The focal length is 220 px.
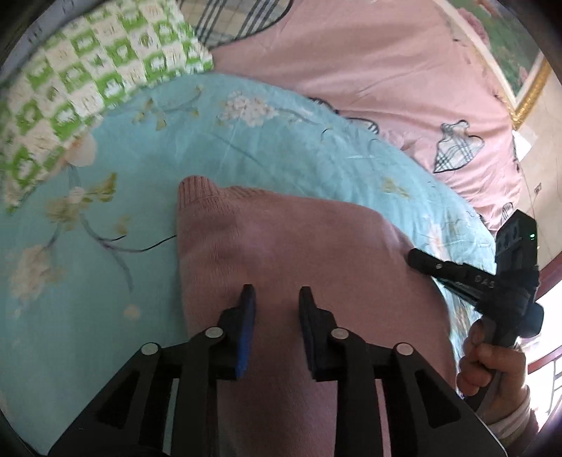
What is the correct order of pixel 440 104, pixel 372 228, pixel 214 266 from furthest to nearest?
pixel 440 104 → pixel 372 228 → pixel 214 266

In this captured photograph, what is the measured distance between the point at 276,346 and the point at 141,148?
21.1cm

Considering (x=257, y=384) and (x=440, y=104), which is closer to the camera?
(x=257, y=384)

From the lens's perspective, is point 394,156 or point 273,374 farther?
point 394,156

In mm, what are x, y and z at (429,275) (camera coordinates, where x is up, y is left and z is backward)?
(-39, -152, -174)

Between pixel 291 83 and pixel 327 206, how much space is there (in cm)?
25.1

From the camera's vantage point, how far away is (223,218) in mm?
148

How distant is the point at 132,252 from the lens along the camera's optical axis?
138mm

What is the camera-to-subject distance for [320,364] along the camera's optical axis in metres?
0.067

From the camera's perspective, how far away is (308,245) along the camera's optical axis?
15.8 cm

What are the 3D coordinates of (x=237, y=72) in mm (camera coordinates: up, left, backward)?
(267, 63, -278)

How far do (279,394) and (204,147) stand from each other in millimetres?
220

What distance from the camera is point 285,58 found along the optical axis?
0.254 m

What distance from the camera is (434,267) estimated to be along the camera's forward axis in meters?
0.166

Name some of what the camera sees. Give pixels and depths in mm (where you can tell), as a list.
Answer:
- light-blue floral bedsheet (158, 148): 182 mm
- green-and-white checked cloth (87, 88)
- small pink knitted garment (299, 246): 155 mm
- pink quilt (386, 70): 247 mm

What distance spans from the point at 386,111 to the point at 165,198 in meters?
0.391

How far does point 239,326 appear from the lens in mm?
84

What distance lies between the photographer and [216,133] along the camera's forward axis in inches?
8.41
